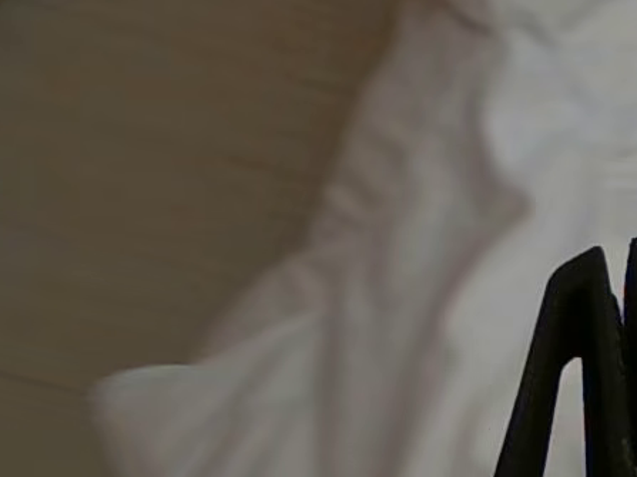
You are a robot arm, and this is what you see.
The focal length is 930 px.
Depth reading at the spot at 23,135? approximately 4.3 feet
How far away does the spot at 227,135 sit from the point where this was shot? approximately 4.4 feet
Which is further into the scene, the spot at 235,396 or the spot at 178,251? the spot at 178,251
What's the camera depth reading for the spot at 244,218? approximately 4.1 feet
